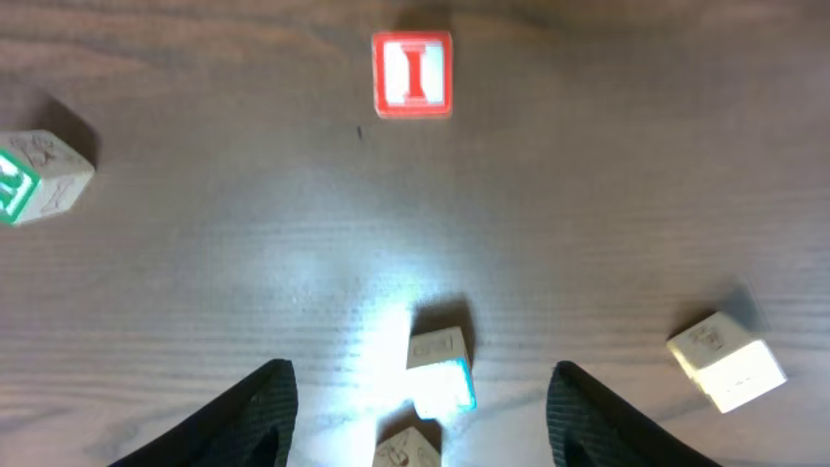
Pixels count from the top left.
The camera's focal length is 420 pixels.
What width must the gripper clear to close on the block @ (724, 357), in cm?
3.4 cm
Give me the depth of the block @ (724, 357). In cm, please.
19.3 cm
